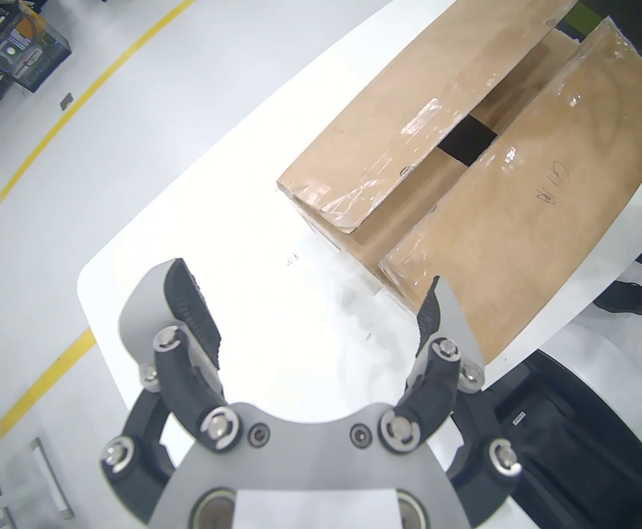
Prompt: Compared with the handwritten scribble at (551,185), is the spot at (187,100) farther from the camera? Write 1 for yes and 0 for no.
Response: 1

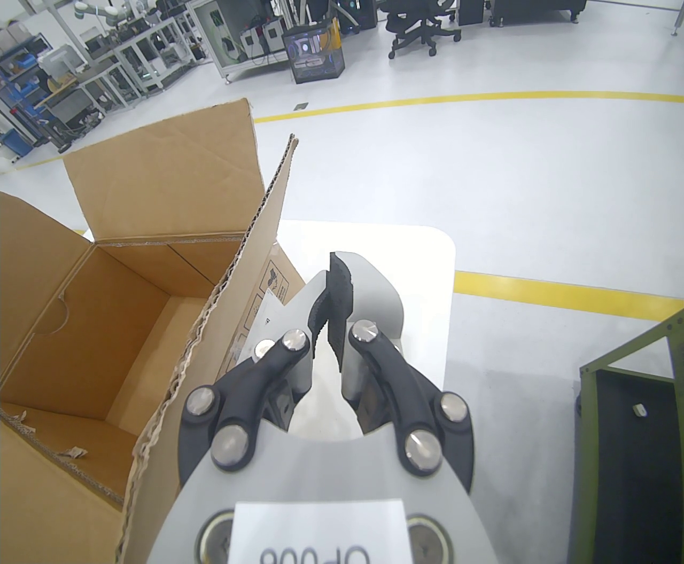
Prompt: Compared with the open floor at (508,159), is the spot at (82,108) farther from the camera? Write 1 for yes and 0 for no.
Response: 1

